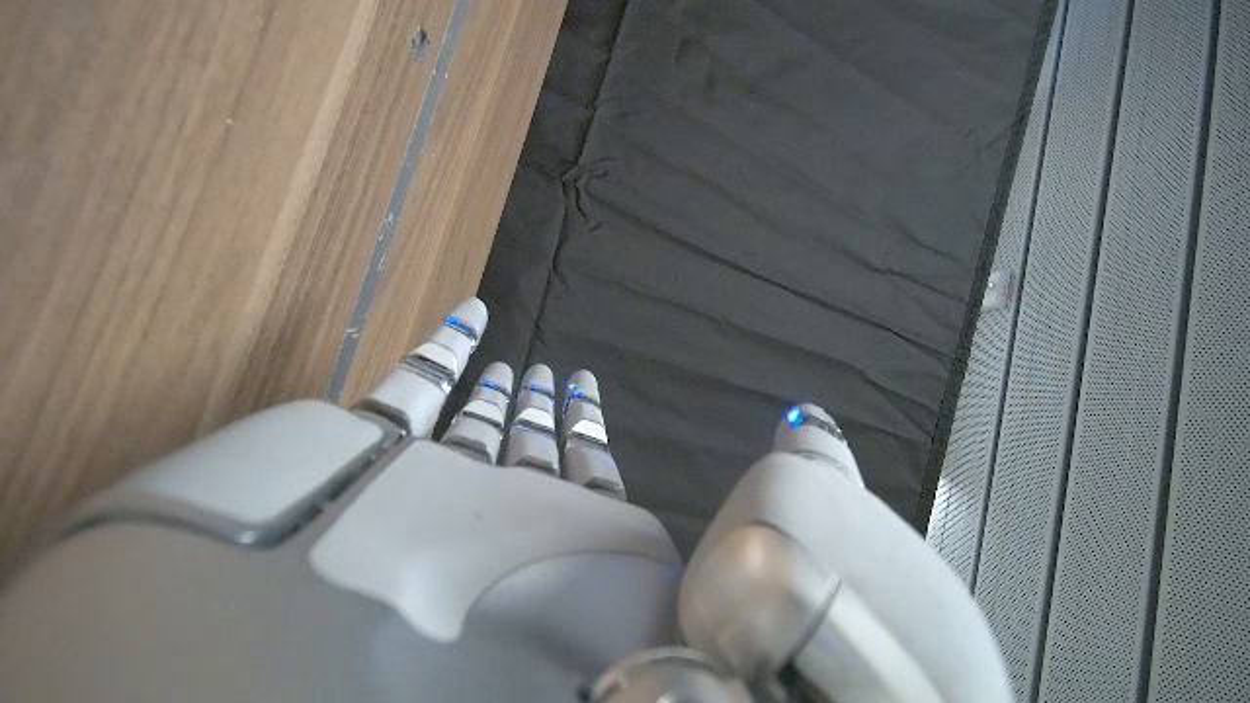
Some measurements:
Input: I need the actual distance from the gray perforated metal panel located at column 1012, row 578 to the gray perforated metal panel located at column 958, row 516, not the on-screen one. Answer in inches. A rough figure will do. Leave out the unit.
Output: 9
